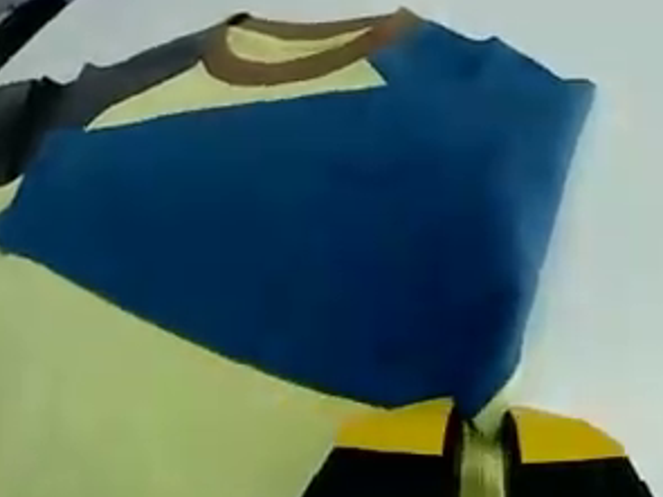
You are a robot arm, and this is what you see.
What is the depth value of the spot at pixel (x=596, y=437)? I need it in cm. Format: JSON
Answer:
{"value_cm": 8.0}
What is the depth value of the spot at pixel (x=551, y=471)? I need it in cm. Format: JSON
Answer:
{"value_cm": 7.4}
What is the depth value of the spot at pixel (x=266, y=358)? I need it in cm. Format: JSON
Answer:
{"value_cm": 15.0}
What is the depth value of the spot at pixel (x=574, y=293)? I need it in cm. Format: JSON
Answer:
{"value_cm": 13.2}
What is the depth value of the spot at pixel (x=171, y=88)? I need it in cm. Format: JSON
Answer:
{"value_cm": 27.2}
